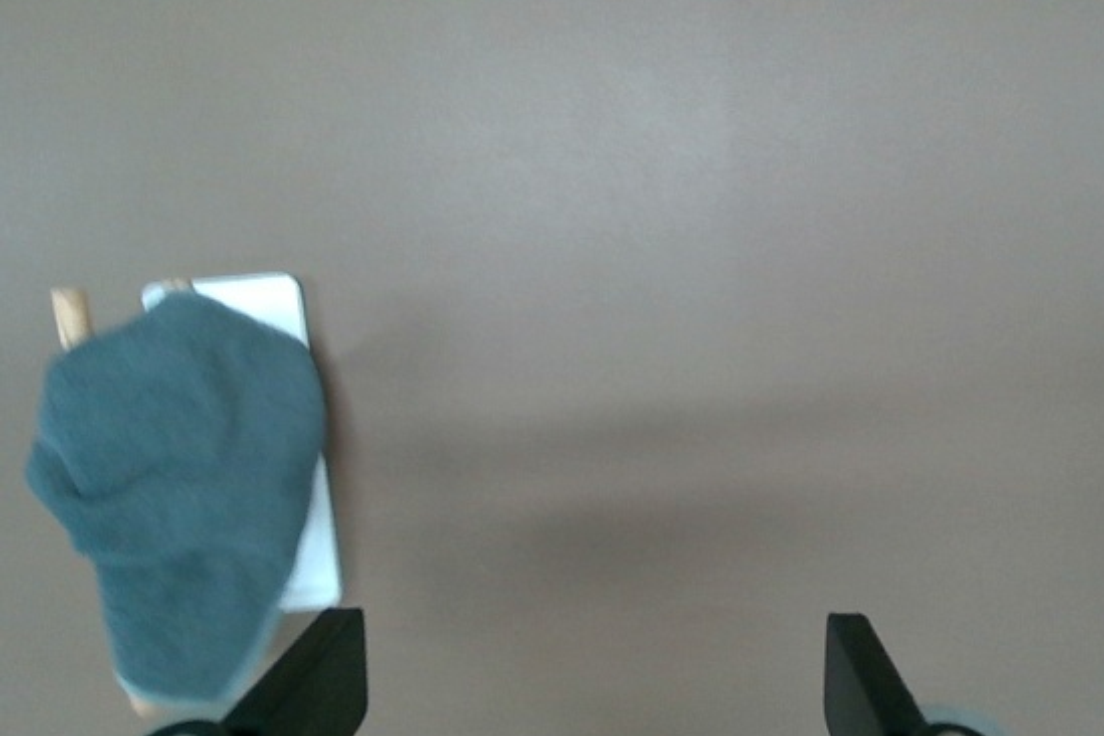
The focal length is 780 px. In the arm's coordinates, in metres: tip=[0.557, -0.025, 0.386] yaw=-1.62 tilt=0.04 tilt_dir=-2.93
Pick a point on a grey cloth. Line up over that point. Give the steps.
Grey cloth: at (181, 425)
Spot straight below the gripper: (630, 352)
Error right in the image ≈ -0.251 m
Error up in the image ≈ -0.020 m
Image right, in the arm's axes = (cos(yaw), sin(yaw)) = (cos(-1.62), sin(-1.62)) = (-0.049, -0.999)
Image up, in the arm's axes = (-sin(yaw), cos(yaw)) = (0.999, -0.049)
Move = error right × image right + error up × image up = -0.251 × (-0.049, -0.999) + (-0.020) × (0.999, -0.049) = (-0.008, 0.252) m
Target = tip + move = (0.557, -0.025) + (-0.008, 0.252) = (0.549, 0.227) m
Length of the move = √((-0.008)² + 0.252²) = 0.252 m
Lined up to begin with (within 0.02 m)? 0.252 ≥ 0.02, so no
